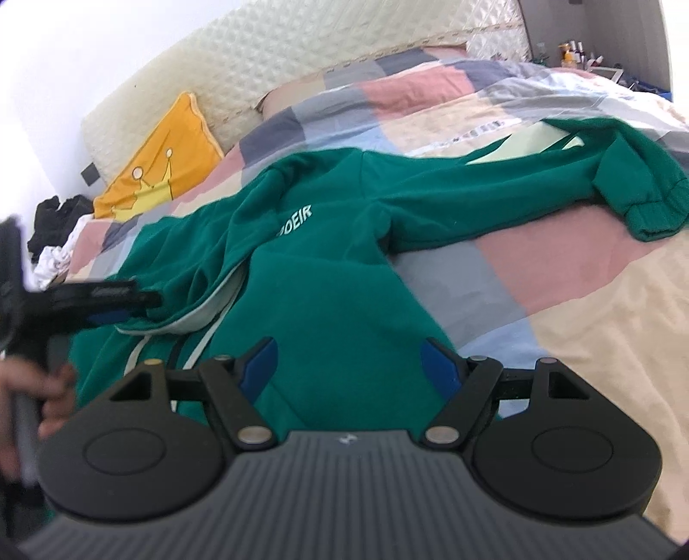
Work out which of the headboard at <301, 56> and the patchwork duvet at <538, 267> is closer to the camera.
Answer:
The patchwork duvet
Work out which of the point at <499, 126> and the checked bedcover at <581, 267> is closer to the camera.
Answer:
The checked bedcover at <581, 267>
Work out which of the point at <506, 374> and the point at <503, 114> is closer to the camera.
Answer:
The point at <506, 374>
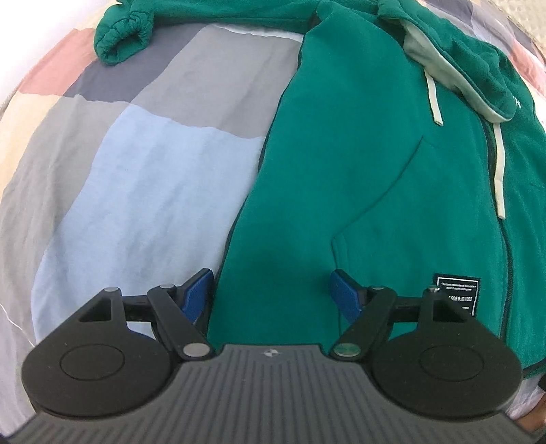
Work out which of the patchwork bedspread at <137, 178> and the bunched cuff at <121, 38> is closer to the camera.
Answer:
The patchwork bedspread
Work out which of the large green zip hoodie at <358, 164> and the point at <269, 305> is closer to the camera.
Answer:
The point at <269, 305>
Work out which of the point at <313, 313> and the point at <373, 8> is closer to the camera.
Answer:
The point at <313, 313>
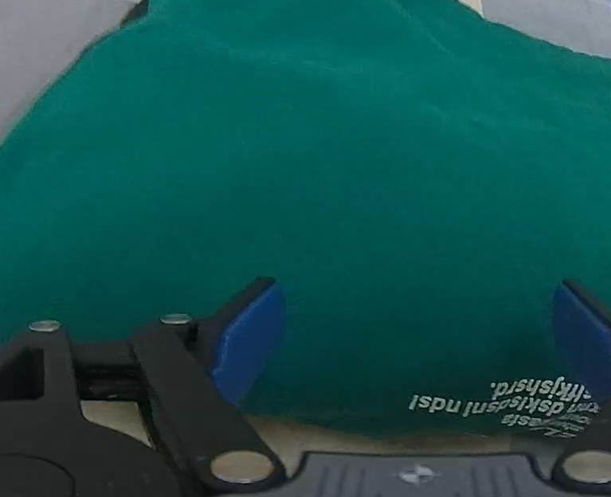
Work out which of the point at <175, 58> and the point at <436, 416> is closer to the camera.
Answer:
The point at <436, 416>
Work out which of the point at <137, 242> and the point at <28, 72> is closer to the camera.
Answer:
The point at <137, 242>
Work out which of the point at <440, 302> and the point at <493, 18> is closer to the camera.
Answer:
The point at <440, 302>
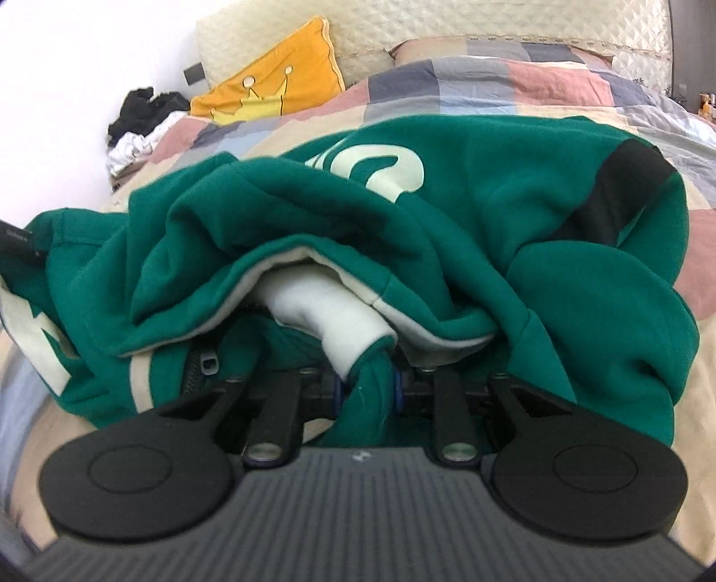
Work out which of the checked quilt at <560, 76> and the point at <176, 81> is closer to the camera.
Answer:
The checked quilt at <560, 76>
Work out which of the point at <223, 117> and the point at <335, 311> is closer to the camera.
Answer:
The point at <335, 311>
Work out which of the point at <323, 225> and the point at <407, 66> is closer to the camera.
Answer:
The point at <323, 225>
